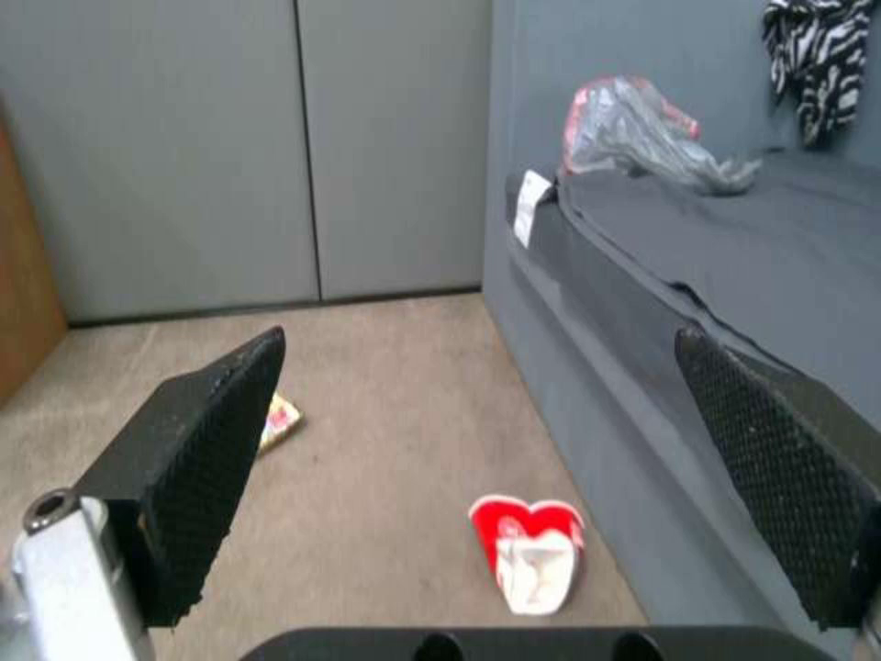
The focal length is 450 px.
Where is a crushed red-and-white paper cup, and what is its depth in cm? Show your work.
Position in the image: (533, 543)
Edges: (485, 554), (578, 554)
Apparent span = 578 - 485 = 93 px
Actual span ≈ 12.2 cm
Depth = focal length · actual span / apparent span = 450 · 12.2 / 93 = 59.0 cm
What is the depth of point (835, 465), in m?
0.072
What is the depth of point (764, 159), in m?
0.913
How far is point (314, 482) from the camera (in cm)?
72.7
